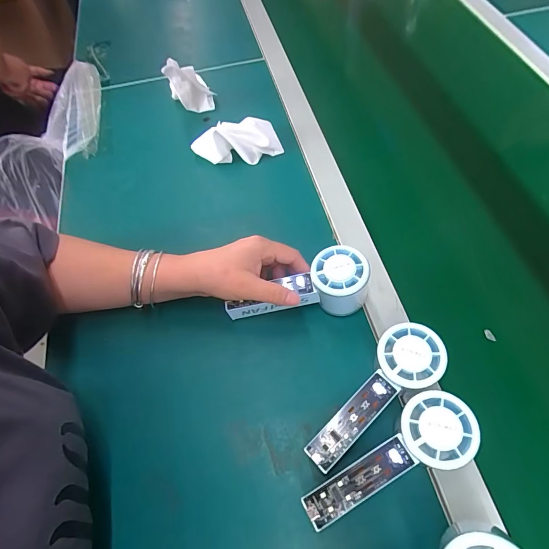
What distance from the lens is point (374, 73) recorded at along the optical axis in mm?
1282

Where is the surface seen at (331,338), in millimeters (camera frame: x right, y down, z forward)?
(62, 70, 378)

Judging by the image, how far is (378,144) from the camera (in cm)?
156.6

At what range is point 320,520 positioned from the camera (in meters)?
0.268

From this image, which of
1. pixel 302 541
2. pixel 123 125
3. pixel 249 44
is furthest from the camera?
pixel 249 44

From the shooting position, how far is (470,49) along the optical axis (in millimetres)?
1126

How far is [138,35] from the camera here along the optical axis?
1.044 m

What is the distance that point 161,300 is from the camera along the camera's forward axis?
1.278 feet

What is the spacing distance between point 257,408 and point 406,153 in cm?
152.8

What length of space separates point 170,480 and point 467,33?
1370 millimetres

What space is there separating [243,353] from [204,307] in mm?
71

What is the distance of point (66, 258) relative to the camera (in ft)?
1.236

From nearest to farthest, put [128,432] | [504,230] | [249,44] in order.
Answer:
1. [128,432]
2. [249,44]
3. [504,230]

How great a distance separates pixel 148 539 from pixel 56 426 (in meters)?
0.127

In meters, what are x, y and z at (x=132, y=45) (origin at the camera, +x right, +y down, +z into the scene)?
(-0.417, -0.675, 1.090)

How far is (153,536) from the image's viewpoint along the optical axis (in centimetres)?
29.3

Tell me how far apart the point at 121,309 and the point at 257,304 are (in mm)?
158

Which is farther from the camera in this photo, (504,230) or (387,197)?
(387,197)

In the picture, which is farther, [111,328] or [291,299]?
[111,328]

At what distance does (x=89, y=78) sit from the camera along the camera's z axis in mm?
646

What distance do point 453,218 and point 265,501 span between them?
5.365ft

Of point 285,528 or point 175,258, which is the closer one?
point 285,528

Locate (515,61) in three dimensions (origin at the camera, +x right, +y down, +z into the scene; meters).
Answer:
(0.727, -0.640, 1.069)
